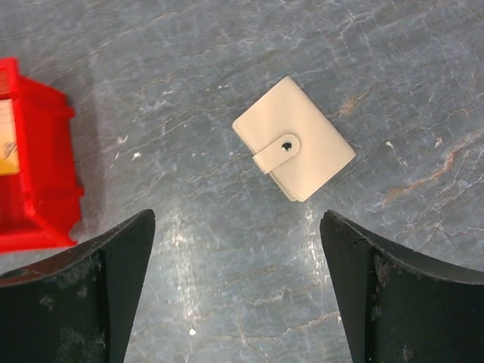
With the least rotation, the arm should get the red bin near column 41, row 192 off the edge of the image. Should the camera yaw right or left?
right
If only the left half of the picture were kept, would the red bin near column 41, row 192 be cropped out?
no
